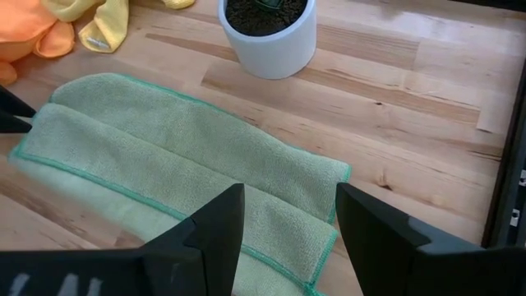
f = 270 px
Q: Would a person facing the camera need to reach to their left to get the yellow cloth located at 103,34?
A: no
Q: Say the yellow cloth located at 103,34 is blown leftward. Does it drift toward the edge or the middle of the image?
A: the edge
